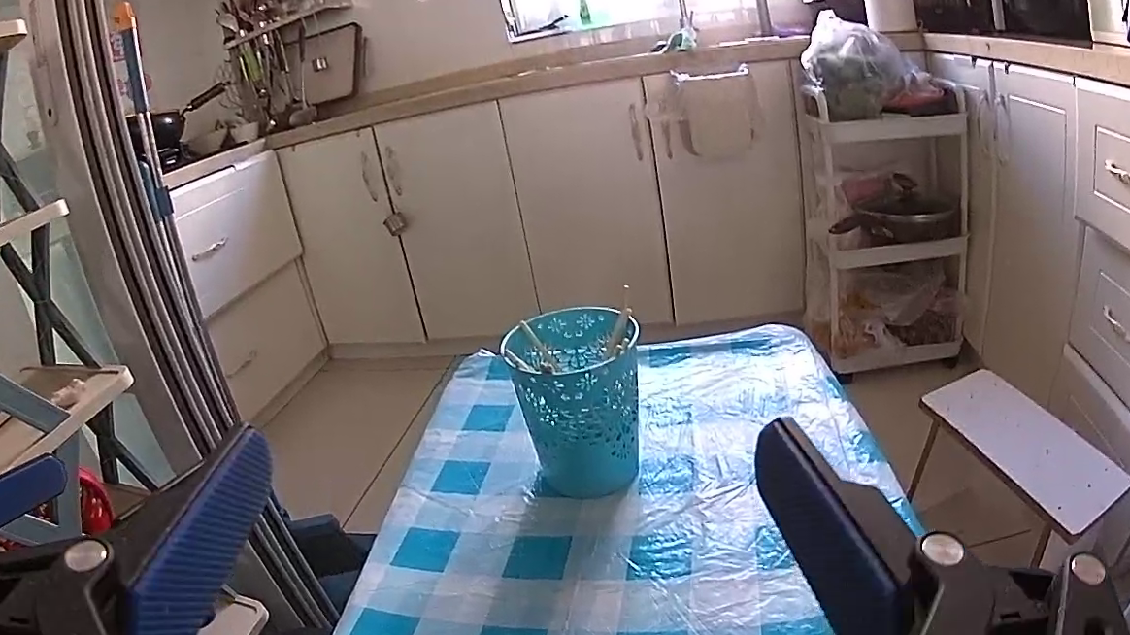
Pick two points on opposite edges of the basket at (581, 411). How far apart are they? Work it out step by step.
Real span: about 19.6 cm
Edges: (574, 308), (574, 496)
Span in the image = 496 - 308 = 188 px
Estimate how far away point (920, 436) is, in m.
1.01
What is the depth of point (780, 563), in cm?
41.8
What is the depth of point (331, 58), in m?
2.03
